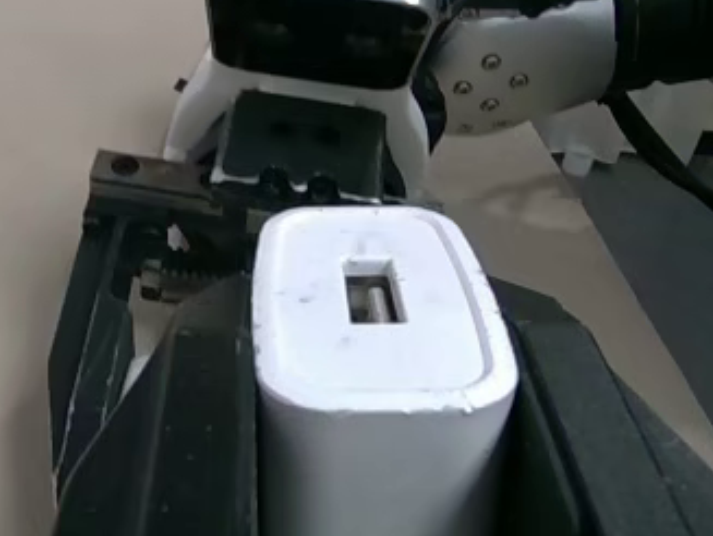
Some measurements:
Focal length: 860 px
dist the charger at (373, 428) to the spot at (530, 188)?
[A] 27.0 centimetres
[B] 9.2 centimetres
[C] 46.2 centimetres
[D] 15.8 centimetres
A
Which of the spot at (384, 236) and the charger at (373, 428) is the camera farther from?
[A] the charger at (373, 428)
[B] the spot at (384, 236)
B
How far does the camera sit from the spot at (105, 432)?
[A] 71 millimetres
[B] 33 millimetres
A
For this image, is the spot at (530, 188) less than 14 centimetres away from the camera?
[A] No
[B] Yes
A
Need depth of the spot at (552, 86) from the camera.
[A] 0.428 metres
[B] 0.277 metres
B
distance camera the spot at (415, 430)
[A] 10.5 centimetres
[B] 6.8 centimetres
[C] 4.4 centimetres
B
